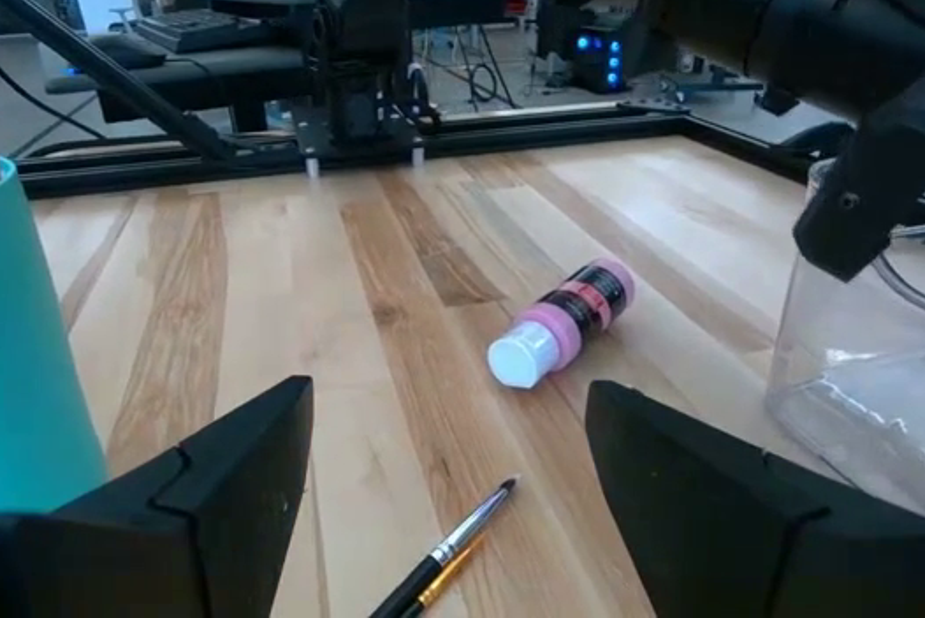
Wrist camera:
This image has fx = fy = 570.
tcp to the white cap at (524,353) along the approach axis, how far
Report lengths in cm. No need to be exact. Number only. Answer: 14
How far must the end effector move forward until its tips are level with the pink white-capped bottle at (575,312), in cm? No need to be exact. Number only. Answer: 16
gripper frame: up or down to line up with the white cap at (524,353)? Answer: down
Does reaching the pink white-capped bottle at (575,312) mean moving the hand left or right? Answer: right
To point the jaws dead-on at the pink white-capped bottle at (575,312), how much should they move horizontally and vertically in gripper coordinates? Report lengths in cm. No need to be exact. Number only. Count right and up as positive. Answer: [8, -5]
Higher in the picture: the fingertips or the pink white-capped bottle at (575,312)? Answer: the pink white-capped bottle at (575,312)
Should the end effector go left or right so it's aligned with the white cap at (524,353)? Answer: right
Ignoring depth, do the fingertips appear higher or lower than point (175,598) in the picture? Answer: higher
